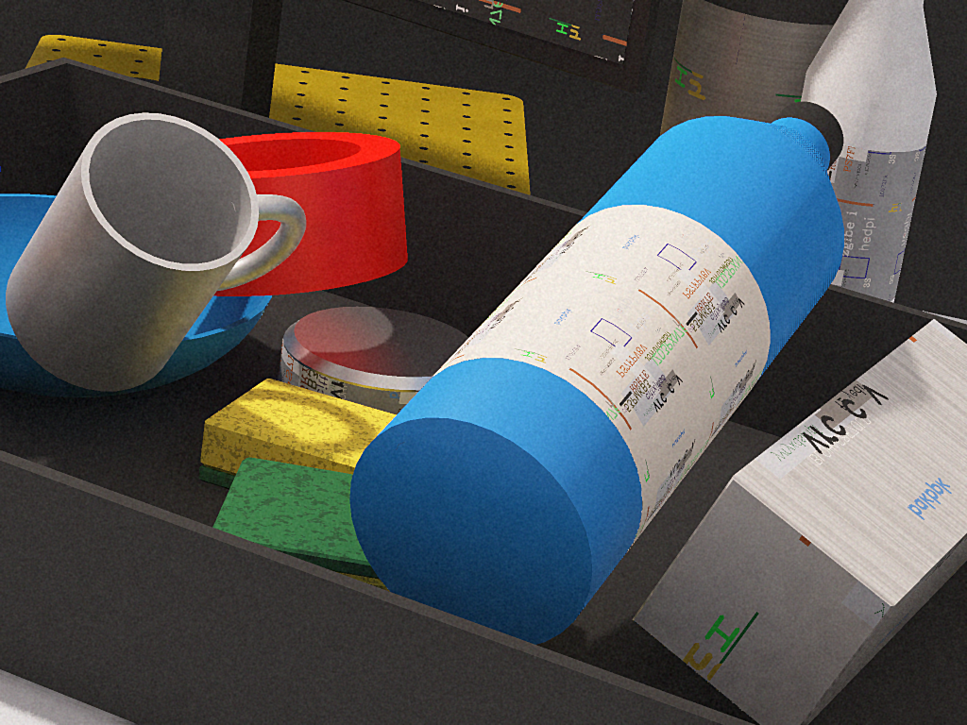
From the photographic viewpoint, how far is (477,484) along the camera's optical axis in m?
0.92

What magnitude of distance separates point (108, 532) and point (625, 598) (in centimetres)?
23.3

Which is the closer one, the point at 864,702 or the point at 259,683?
the point at 259,683

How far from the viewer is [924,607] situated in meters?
1.10

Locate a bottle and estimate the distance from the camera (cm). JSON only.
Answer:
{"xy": [603, 375], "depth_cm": 93.9}

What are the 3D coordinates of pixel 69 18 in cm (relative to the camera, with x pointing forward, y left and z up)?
(181.7, 26.4, 21.9)

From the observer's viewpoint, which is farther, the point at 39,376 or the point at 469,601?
the point at 39,376

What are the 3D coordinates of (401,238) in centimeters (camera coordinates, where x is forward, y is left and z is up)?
(118.3, 3.4, 5.1)

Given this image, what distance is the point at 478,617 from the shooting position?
943mm

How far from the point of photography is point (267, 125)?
4.344 ft

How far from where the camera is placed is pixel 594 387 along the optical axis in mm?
933

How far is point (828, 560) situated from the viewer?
95.4 cm

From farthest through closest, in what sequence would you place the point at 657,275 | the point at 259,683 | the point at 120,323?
the point at 120,323 > the point at 657,275 > the point at 259,683

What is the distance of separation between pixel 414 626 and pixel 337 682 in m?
0.04

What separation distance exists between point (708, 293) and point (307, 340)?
23.7 centimetres

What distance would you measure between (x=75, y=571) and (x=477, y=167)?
2.156 ft

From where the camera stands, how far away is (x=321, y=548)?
98.3cm

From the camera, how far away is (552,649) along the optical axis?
1026mm
